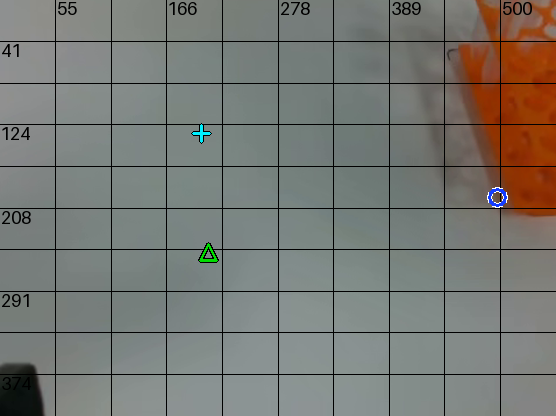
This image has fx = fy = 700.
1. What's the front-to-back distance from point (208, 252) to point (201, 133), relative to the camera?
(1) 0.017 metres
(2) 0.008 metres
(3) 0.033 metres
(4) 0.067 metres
(4) 0.067 metres
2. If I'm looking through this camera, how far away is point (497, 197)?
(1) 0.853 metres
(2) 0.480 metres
(2) 0.480 metres
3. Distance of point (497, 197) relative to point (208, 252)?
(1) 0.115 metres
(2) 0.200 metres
(2) 0.200 metres
